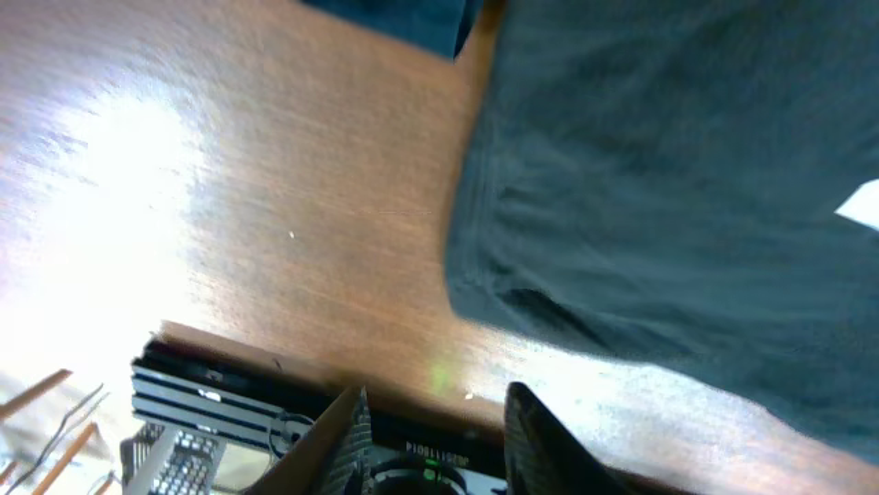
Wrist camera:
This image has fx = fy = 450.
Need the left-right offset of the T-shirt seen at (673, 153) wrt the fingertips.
Estimate: 10.1 cm right.
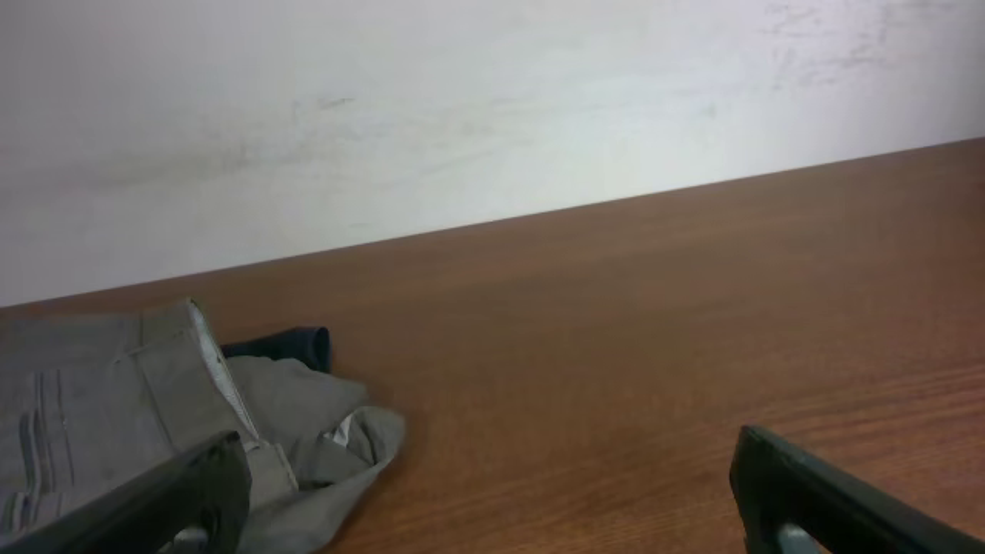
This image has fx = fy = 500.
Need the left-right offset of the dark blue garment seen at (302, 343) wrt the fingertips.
Estimate: 15.6 cm left.
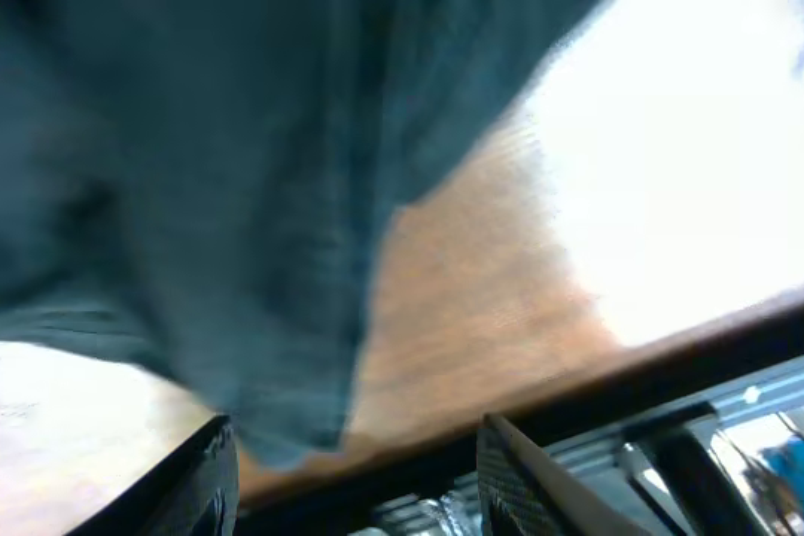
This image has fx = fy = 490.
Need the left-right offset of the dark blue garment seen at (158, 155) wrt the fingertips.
Estimate: 4.9 cm left.
